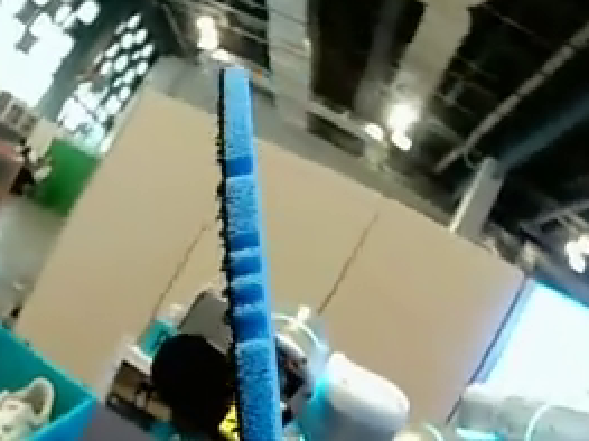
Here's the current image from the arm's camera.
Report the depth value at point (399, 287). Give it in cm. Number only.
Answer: 223.3
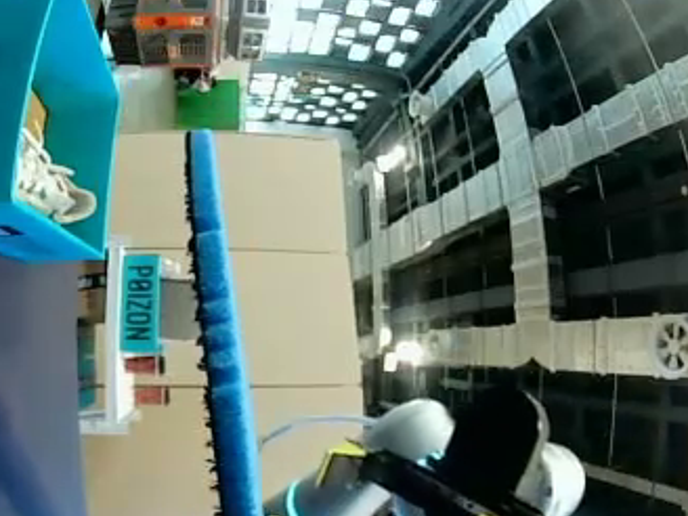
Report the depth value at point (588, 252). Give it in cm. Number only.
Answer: 482.1
